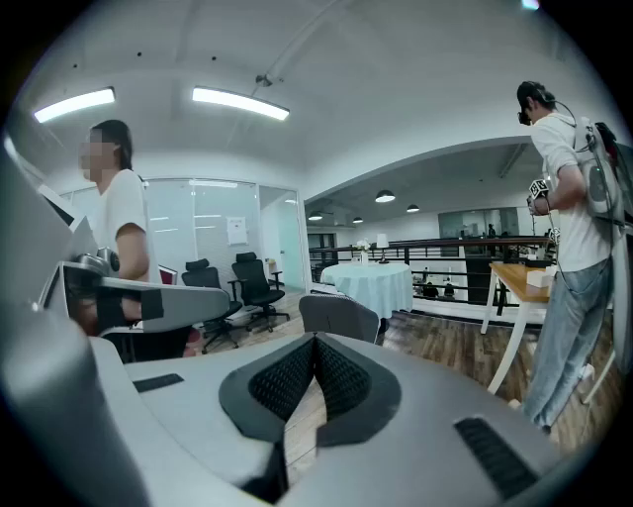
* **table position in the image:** (373, 281)
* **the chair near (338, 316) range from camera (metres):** 0.68
